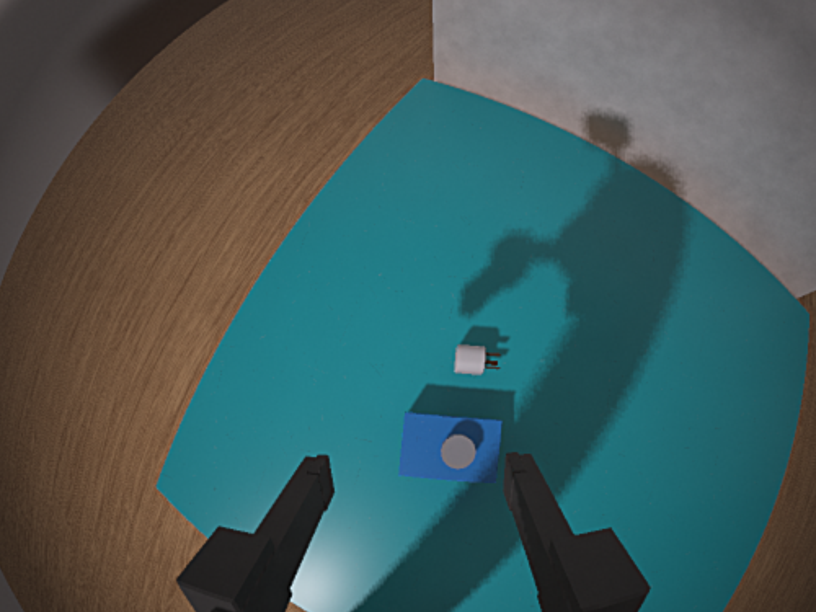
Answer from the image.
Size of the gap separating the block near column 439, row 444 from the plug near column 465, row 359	4.3cm
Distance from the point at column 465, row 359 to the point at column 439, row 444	8.0cm
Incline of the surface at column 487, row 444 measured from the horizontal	0 degrees
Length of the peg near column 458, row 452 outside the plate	1.6cm
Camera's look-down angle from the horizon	72 degrees
